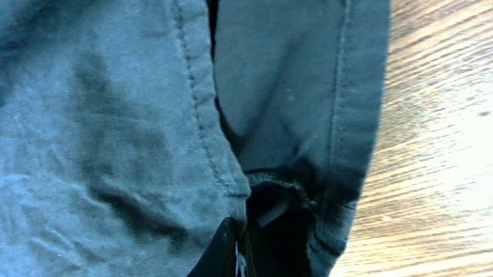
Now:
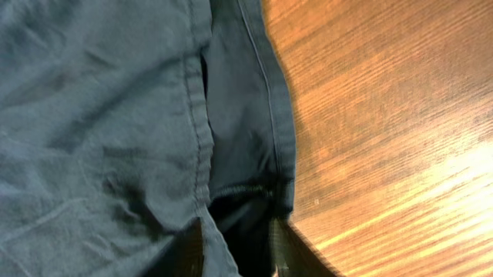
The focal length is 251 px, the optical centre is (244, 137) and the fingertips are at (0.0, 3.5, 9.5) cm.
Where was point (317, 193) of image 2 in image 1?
[391, 205]
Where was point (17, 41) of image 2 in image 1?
out of view
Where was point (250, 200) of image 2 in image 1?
[284, 200]
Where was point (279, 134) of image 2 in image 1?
[346, 102]
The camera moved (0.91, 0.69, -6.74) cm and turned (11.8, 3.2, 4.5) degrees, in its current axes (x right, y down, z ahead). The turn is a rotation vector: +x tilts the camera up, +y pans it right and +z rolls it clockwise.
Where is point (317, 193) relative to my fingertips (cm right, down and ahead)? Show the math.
Same point in image 1: (391, 205)
Lens distortion: small
Without the rotation = (391, 205) rotated by (-11.8, -3.2, -4.5) degrees = (390, 249)
Shift in x = 390 − 317 = 73 px
Pixels from centre = 390 − 244 = 146 px
Depth = (focal length × move right − pixels from centre × move ahead) ÷ shift = (251 × 0.91 − 146 × (-6.74)) ÷ 73 = (228.41 − (-984.04)) ÷ 73 = 1212.45 ÷ 73 = 16.6 cm
Right of the camera = (x − centre x) × depth ÷ focal length = (317 − 244) × 16.6 ÷ 251 = 4.8 cm
Down from the camera = (y − centre y) × depth ÷ focal length = (193 − 137) × 16.6 ÷ 251 = 3.7 cm
Offset = (right, down, depth) − fingertips = (4.8, 3.7, 16.6) − (0.0, 3.5, 9.5) = (4.8, 0.2, 7.1) cm
Would closing now pinch that exact spot? no
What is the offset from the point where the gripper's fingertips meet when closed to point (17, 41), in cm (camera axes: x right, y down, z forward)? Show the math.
Same point in image 1: out of view, so can't triangulate
Depth ≈ 16.9 cm
Right of the camera ≈ -15.5 cm
Down from the camera ≈ -6.5 cm
Offset = (right, down, depth) − fingertips = (-15.5, -6.5, 16.9) − (0.0, 3.5, 9.5) = (-15.5, -10.0, 7.4) cm
Would closing now pinch that exact spot? no
